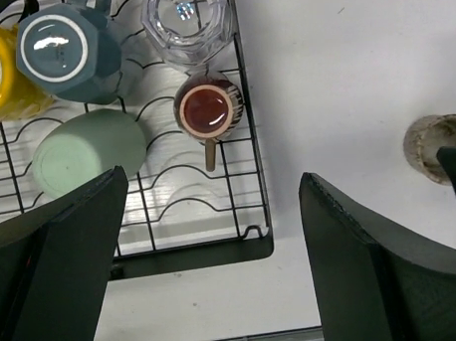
> If you counted objects on each side of the photo's vertical midline, which side's count, left or right, would leave out the pale green tumbler?
1: left 2: right
2
> To slide the dark brown mug horizontally in the image until it touches the pale green tumbler, which way does the dark brown mug move, left or right?
1: right 2: left
2
